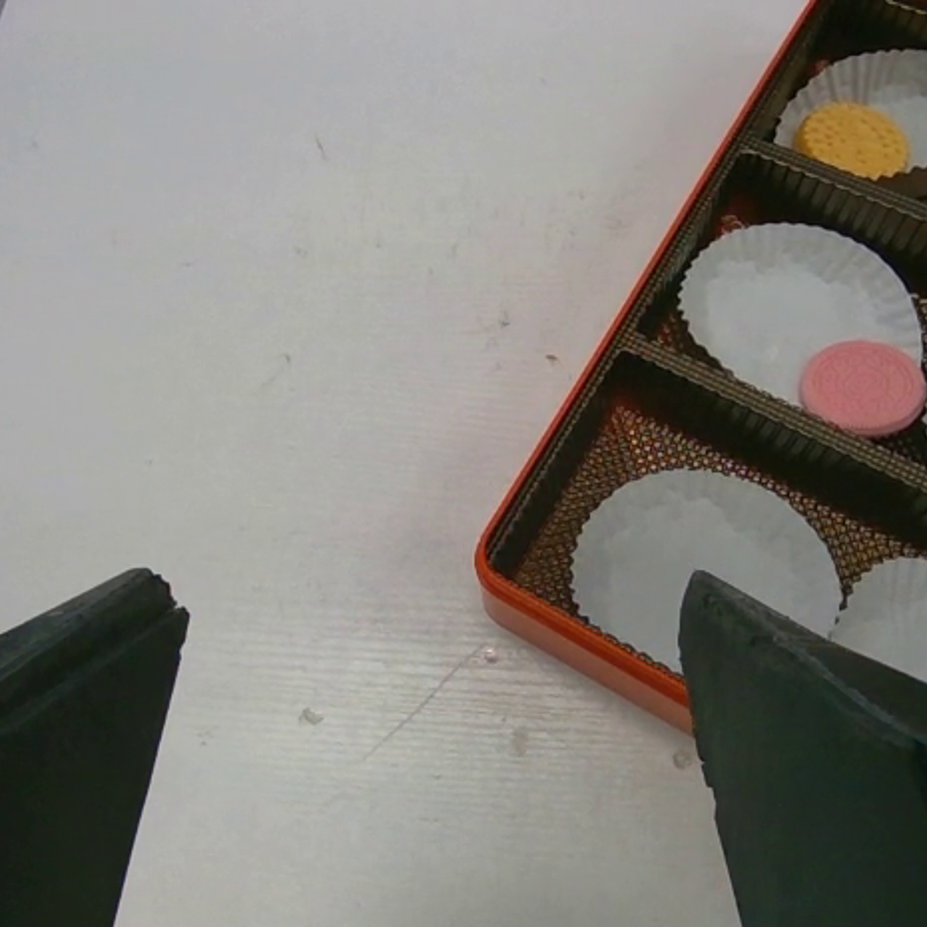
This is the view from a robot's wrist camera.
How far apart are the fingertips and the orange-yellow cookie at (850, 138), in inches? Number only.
13.1
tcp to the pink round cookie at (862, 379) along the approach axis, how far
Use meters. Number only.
0.165
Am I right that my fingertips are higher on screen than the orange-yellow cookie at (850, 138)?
no
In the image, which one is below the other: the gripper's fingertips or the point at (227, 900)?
the point at (227, 900)
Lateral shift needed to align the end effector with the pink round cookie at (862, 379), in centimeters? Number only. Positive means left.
-16.3
